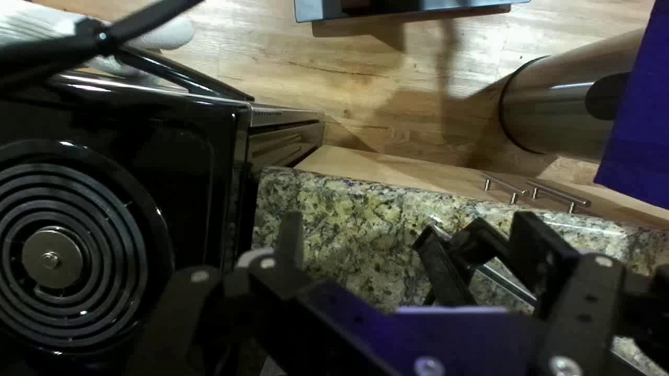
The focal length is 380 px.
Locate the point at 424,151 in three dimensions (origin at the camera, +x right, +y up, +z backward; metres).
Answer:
(0.286, 0.123, -1.253)

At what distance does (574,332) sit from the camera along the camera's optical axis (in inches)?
3.14

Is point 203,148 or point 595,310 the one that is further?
point 203,148

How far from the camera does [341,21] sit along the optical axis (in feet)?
3.95

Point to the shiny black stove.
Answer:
(198, 172)

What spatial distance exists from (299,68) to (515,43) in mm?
675

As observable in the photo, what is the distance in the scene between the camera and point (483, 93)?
120.9 cm

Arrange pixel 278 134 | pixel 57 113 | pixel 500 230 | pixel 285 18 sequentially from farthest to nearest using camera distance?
1. pixel 285 18
2. pixel 278 134
3. pixel 500 230
4. pixel 57 113

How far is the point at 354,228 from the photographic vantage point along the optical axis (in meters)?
0.42

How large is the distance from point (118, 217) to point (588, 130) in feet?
2.58

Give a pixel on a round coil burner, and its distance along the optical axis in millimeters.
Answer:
(73, 261), 367 millimeters

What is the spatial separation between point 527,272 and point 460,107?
1.16m

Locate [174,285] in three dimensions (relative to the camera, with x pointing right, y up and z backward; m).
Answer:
(-0.044, -0.026, -0.103)

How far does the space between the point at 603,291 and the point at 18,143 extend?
0.45 m

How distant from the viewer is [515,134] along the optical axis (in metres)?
1.16

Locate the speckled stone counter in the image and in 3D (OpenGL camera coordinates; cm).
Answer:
(355, 225), at (2.0, -4.0, -41.8)

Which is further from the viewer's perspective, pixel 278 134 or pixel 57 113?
pixel 278 134

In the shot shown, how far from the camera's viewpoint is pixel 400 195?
1.351ft

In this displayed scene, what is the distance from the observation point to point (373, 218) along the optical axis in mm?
416

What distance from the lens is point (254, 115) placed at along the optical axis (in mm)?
409
